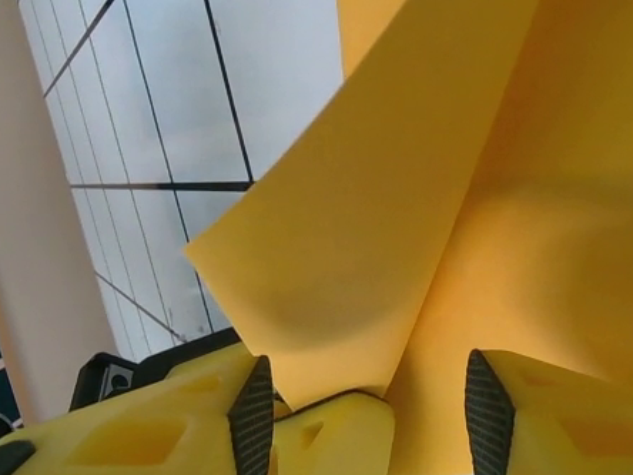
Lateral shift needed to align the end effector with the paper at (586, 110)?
My estimate is 33 millimetres to the right.
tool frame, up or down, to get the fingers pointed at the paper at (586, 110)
Move up.
